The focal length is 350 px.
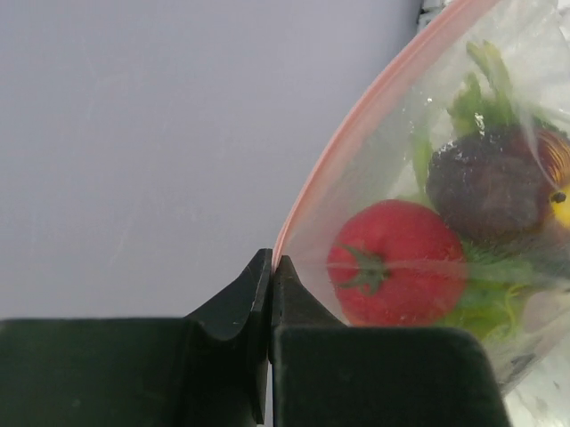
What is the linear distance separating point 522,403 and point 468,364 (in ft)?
1.353

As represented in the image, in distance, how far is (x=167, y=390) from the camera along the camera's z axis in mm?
34

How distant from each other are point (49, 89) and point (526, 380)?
0.495 metres

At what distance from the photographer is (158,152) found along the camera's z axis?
319 mm

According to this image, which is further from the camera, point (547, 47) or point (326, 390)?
point (547, 47)

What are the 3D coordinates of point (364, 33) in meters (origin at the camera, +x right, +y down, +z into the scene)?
(0.104, -0.248, 0.465)

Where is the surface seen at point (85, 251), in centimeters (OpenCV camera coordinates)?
(-17.3, 2.9, 29.6)

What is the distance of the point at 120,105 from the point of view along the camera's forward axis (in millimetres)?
292

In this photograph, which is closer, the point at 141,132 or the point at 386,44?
the point at 141,132

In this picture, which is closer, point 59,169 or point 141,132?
point 59,169

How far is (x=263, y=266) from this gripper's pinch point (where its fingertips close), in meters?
0.027

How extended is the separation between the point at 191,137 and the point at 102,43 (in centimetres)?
10.3

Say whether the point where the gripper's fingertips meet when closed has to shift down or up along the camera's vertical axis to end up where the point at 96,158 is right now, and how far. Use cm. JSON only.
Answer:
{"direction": "up", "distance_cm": 6.8}

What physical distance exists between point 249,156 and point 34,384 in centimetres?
36.4

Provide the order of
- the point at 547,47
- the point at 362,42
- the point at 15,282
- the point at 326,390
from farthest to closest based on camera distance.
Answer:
1. the point at 362,42
2. the point at 547,47
3. the point at 15,282
4. the point at 326,390

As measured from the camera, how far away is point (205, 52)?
330mm

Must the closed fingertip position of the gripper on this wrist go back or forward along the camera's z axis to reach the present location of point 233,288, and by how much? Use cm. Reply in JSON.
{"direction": "back", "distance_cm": 5.0}

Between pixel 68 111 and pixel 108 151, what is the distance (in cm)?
4.1

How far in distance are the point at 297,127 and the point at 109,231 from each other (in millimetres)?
237

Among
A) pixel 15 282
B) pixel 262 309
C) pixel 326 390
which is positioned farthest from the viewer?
pixel 15 282

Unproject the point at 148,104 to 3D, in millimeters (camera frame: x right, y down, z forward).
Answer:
(-123, -100, 306)

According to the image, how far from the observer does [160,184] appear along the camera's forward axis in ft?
1.071

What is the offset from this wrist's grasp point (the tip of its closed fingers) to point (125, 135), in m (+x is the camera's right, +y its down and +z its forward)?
(-0.134, -0.090, 0.150)

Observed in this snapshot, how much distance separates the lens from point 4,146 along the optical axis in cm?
24.9

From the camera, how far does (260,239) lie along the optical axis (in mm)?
416

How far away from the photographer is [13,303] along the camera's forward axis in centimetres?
27.0

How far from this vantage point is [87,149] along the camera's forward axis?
0.282m
